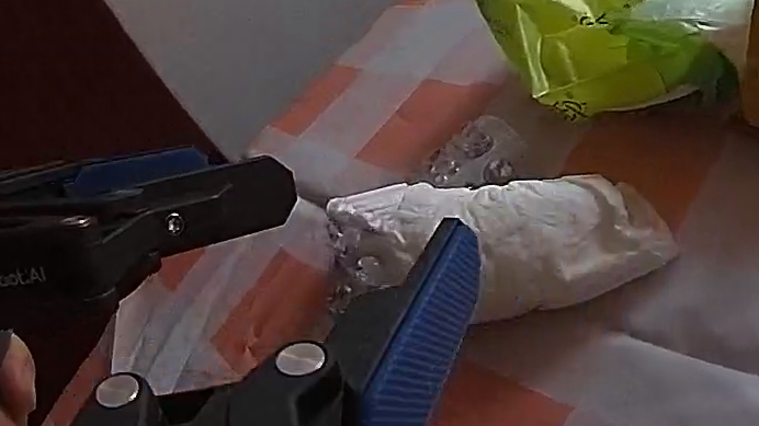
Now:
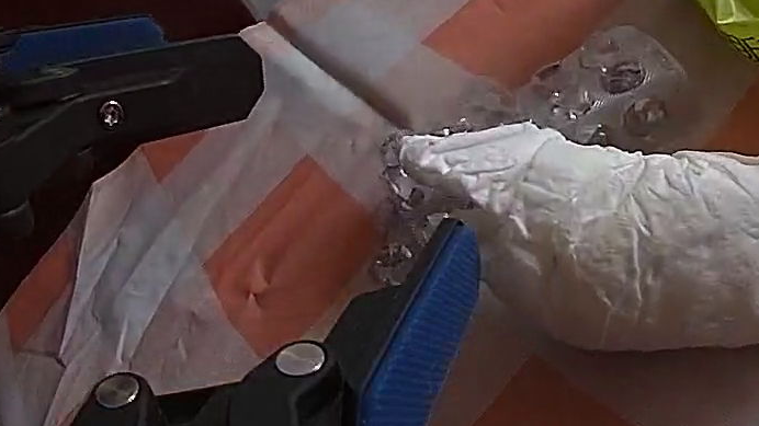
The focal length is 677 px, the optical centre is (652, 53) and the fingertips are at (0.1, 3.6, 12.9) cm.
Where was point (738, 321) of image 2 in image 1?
[549, 283]
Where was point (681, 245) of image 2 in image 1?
[501, 235]
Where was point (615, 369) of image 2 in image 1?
[483, 337]
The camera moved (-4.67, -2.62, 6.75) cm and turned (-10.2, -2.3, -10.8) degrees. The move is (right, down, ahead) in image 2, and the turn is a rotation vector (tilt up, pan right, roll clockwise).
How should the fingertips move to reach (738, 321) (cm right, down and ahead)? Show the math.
Same point in image 1: (549, 283)
Lens distortion: too large to triangulate
Estimated depth ~ 12.3 cm
Right of the camera ~ 1.7 cm
Down from the camera ~ 5.2 cm
Offset = (right, down, depth) - fingertips = (1.7, 5.2, 12.3) - (0.1, 3.6, 12.9) = (1.6, 1.6, -0.6) cm
Is that point where the fingertips would close? maybe
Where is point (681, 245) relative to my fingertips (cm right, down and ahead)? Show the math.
Same point in image 1: (501, 235)
Lens distortion: too large to triangulate
Estimated depth ~ 12.4 cm
Right of the camera = (x - centre x) * depth / focal length = (681 - 652) * 12.4 / 677 = 0.5 cm
Down from the camera = (y - centre y) * depth / focal length = (245 - 53) * 12.4 / 677 = 3.5 cm
Offset = (right, down, depth) - fingertips = (0.5, 3.5, 12.4) - (0.1, 3.6, 12.9) = (0.4, -0.1, -0.5) cm
Is that point where the fingertips would close? yes
